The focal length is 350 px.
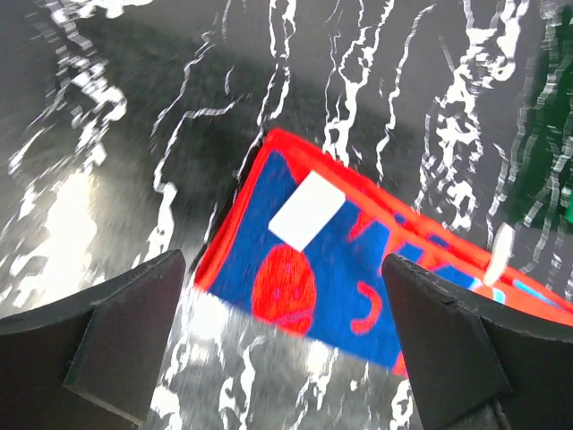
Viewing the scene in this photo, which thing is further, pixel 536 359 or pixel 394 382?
pixel 394 382

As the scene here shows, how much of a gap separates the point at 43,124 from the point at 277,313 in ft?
0.633

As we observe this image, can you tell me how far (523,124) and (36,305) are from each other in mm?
411

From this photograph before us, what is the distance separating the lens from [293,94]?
24.4 centimetres

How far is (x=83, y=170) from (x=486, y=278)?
1.129ft

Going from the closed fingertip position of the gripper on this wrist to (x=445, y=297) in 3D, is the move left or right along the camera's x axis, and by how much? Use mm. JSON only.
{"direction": "right", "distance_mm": 45}

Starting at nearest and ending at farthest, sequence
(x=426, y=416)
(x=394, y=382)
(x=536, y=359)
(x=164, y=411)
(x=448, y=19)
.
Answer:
(x=536, y=359) → (x=426, y=416) → (x=164, y=411) → (x=448, y=19) → (x=394, y=382)

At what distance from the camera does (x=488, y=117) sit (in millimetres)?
303

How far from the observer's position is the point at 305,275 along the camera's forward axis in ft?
0.864

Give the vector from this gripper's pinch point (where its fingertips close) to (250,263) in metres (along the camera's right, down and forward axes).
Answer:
(-0.025, 0.013, 0.099)

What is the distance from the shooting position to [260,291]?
0.254m

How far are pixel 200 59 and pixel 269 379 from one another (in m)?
0.238

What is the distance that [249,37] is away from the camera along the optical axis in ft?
0.749

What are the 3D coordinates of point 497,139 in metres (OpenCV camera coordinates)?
(0.188, -0.071, 0.310)

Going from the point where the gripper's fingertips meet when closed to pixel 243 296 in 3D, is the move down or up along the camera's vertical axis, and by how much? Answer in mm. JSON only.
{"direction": "down", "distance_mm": 37}

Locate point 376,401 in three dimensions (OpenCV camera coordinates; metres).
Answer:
(0.081, 0.167, 0.315)

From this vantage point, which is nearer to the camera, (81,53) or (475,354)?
(475,354)

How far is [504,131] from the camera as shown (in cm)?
31.1

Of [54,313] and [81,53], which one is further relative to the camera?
[81,53]

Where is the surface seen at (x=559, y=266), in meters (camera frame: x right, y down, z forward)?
(0.288, 0.051, 0.366)

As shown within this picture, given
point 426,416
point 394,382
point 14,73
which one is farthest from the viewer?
point 394,382

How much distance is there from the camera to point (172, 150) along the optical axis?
0.735ft

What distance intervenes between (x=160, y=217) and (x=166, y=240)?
16 mm

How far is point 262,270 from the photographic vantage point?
0.829ft

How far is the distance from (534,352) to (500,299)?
327mm

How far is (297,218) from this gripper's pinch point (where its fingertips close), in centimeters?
10.9

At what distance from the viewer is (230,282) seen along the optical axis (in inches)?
9.65
